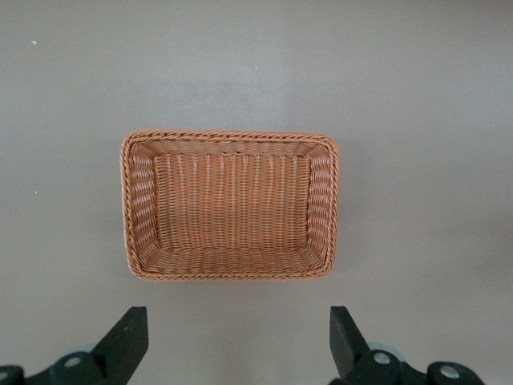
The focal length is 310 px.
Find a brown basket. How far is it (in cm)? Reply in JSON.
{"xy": [223, 204], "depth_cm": 55.4}
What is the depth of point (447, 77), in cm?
55.0
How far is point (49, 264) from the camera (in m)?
0.552
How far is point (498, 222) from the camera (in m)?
0.603
